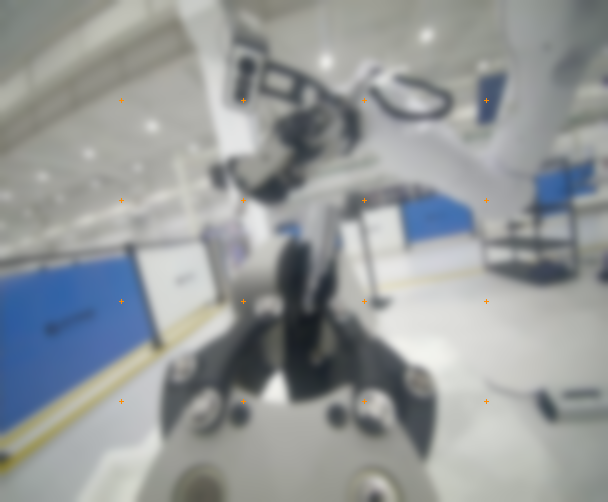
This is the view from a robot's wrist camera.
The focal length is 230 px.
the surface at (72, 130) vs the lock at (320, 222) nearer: The lock at (320, 222)
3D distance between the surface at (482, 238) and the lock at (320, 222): 3.31 m
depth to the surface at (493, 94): 3.60 m
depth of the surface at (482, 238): 2.57 m
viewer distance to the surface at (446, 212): 4.75 m
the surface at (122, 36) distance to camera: 3.94 m
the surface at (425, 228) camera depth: 4.86 m
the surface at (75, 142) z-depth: 4.92 m
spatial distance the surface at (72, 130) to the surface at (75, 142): 0.27 m
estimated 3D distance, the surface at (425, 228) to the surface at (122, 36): 7.21 m
